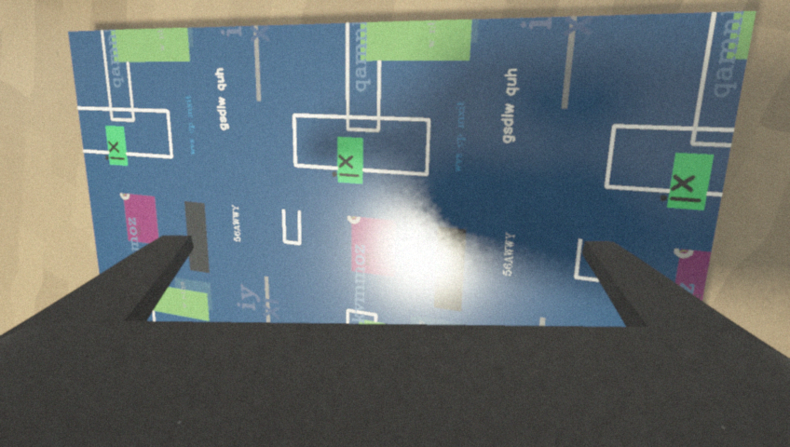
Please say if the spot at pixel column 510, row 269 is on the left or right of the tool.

Right.

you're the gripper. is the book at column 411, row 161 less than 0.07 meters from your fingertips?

Yes.

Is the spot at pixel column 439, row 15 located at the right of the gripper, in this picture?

Yes.

